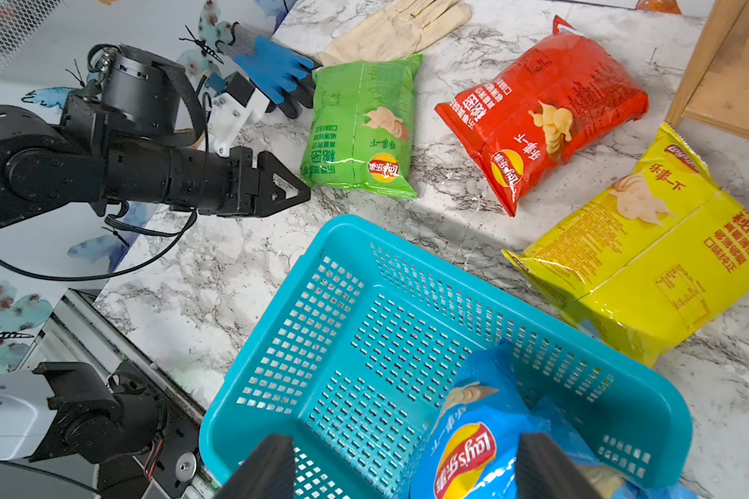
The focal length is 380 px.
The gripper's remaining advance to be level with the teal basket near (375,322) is 31.1 cm.
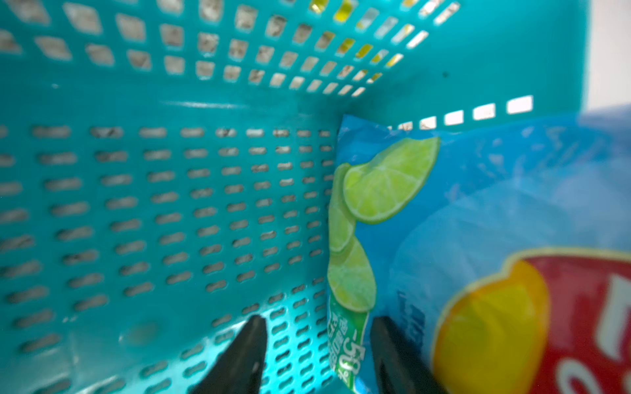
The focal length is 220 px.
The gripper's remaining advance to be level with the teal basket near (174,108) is 4.2 cm.
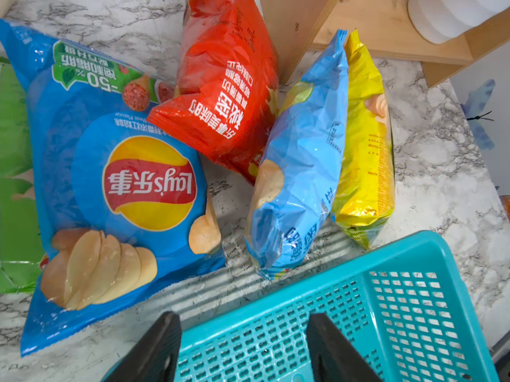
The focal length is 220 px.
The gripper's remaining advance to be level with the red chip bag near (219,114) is 13.9 cm.
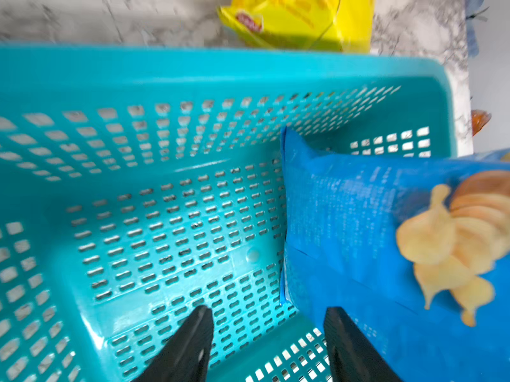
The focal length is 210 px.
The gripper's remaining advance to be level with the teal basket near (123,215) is 7.6 cm.
